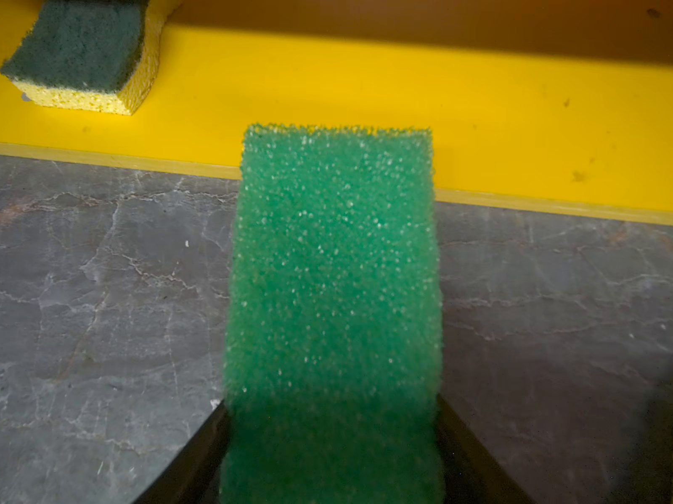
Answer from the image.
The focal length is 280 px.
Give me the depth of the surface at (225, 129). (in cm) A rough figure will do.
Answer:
17 cm
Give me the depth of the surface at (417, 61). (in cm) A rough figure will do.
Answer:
19 cm
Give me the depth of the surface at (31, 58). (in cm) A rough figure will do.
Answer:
15 cm
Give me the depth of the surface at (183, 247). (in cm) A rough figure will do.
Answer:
16 cm
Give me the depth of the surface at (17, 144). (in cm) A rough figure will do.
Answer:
16 cm
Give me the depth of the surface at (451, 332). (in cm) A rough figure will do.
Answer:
15 cm
